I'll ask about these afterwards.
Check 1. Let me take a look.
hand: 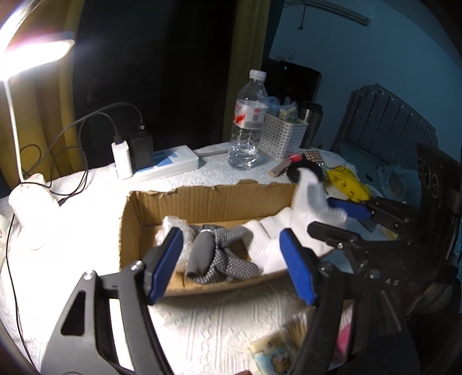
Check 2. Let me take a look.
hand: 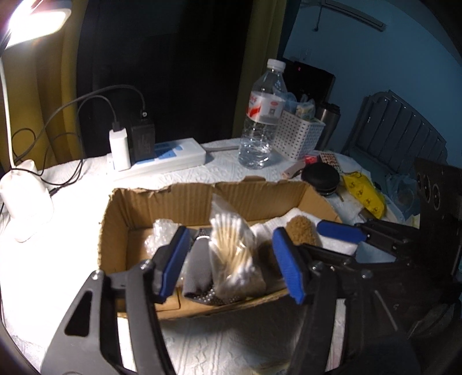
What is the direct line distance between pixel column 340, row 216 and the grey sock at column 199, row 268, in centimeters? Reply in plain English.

The segment joining pixel column 340, row 216 and the grey sock at column 199, row 268 has a length of 29.5 centimetres.

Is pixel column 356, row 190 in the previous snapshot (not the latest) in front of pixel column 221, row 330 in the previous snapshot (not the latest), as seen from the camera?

No

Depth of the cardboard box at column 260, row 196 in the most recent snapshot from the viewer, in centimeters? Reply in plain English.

From the lens, the cardboard box at column 260, row 196 in the most recent snapshot is about 22.7 centimetres away.

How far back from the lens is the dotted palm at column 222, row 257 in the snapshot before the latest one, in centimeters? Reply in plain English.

From where the picture was taken, the dotted palm at column 222, row 257 in the snapshot before the latest one is about 18.8 centimetres away.

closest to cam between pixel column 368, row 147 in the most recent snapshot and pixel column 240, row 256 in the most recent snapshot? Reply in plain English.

Comparing how far pixel column 368, row 147 in the most recent snapshot and pixel column 240, row 256 in the most recent snapshot are from the camera, the nearer is pixel column 240, row 256 in the most recent snapshot.

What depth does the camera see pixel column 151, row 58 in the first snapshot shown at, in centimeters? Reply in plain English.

In camera coordinates, pixel column 151, row 58 in the first snapshot shown has a depth of 54.1 centimetres.

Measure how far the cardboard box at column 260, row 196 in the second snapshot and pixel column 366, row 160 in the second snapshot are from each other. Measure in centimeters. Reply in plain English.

The distance from the cardboard box at column 260, row 196 in the second snapshot to pixel column 366, row 160 in the second snapshot is 200.3 centimetres.

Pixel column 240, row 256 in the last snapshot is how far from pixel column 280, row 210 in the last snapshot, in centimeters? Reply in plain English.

Between pixel column 280, row 210 in the last snapshot and pixel column 240, row 256 in the last snapshot, the distance is 13.6 centimetres.

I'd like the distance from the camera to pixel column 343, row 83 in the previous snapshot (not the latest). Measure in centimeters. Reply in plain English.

Measured from the camera, pixel column 343, row 83 in the previous snapshot (not the latest) is 142.3 centimetres away.

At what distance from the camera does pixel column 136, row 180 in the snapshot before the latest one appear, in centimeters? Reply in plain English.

In camera coordinates, pixel column 136, row 180 in the snapshot before the latest one has a depth of 29.6 centimetres.

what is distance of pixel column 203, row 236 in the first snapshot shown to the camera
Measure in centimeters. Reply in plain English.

Pixel column 203, row 236 in the first snapshot shown appears at a camera distance of 19.5 centimetres.

